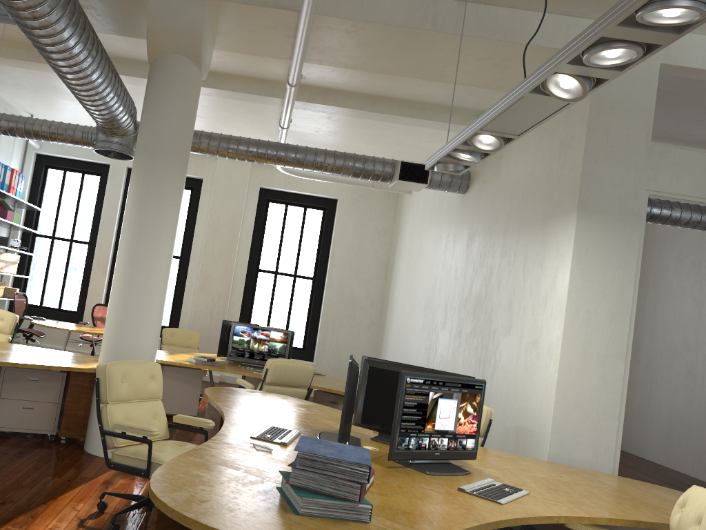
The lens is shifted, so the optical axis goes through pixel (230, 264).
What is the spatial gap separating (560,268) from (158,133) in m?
3.75

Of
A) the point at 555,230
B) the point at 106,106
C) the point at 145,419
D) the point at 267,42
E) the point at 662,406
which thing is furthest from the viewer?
the point at 662,406

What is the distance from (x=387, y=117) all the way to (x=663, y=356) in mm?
7008

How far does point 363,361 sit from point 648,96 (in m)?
3.46

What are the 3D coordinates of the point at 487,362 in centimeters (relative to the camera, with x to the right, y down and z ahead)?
(275, 104, 654)

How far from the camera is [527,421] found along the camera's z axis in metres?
5.46

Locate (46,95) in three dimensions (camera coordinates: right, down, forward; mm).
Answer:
(-3045, -2796, 10101)

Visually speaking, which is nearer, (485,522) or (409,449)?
(485,522)

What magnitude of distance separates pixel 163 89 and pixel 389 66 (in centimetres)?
232

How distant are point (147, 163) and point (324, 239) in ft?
23.8

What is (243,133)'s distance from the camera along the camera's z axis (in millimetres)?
10470

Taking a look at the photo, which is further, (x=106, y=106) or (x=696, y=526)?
(x=106, y=106)

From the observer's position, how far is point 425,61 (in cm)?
594

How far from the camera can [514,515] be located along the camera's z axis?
2874 millimetres

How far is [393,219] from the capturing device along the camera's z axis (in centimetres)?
1215

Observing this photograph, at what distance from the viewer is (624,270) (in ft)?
16.9

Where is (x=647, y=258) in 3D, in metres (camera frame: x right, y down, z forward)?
(7.86, -0.12, 11.53)

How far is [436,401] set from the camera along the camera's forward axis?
3.62 meters

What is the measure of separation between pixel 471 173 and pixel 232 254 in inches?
202

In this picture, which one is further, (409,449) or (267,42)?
(267,42)

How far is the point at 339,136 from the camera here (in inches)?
386

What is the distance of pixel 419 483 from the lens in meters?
3.21

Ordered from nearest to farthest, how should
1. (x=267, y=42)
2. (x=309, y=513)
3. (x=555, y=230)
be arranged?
(x=309, y=513) < (x=555, y=230) < (x=267, y=42)
